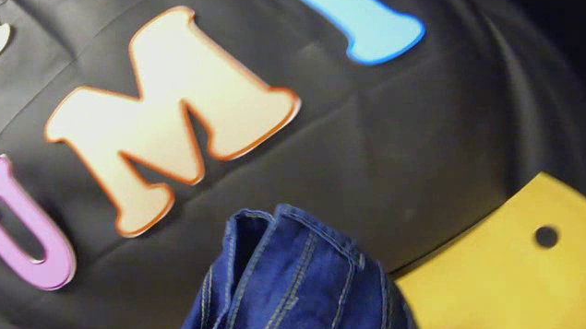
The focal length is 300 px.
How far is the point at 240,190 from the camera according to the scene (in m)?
0.467

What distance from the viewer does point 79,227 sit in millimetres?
447

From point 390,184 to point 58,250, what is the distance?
65.6 cm

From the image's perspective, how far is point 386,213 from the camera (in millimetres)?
478

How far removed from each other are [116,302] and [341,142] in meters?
0.559

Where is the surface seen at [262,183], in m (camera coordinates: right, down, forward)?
(-0.048, 0.035, 0.467)

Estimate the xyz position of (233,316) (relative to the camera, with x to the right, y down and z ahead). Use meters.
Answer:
(-0.023, 0.076, 0.113)

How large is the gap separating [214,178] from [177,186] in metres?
0.065

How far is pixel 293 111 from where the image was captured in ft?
1.502

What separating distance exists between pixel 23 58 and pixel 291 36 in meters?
0.554

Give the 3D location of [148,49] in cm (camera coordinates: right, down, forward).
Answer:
(-21.8, -24.1, 43.8)

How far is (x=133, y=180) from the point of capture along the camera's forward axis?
1.483 ft

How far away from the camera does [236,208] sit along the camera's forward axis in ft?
1.538

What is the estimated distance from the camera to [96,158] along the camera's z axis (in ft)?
1.455

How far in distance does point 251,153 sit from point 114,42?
1.122ft

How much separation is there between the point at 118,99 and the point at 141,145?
0.107m

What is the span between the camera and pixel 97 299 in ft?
1.501

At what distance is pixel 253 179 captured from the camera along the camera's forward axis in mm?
466
